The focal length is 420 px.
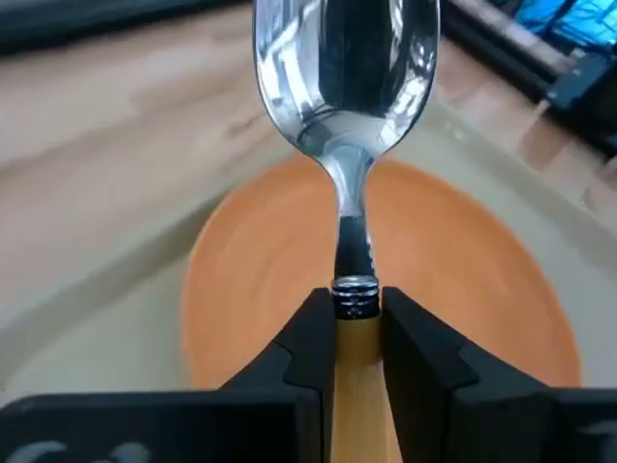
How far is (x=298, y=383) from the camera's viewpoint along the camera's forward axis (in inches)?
2.37

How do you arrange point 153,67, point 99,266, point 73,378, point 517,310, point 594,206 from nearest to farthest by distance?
point 73,378
point 99,266
point 517,310
point 153,67
point 594,206

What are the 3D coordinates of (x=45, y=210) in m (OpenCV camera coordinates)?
(-0.162, -0.013, 0.258)

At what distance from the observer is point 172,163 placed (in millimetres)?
306

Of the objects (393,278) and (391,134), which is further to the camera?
(393,278)

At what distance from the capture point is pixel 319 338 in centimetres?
7.6

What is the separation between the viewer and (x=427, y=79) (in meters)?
0.098

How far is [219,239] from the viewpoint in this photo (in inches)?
9.47

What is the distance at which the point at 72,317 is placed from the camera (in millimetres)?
220

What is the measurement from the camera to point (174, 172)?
11.86 inches

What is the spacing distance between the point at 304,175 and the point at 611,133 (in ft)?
1.347

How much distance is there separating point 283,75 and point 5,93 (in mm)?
297

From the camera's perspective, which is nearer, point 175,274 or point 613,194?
point 175,274

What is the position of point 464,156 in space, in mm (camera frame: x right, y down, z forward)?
(154, -74, 407)

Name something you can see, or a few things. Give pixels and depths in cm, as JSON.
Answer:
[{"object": "spoon", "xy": [347, 89], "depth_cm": 10.0}]

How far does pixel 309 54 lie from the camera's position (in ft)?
0.328

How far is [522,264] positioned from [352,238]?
24.8cm

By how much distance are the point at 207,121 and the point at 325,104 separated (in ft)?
0.855
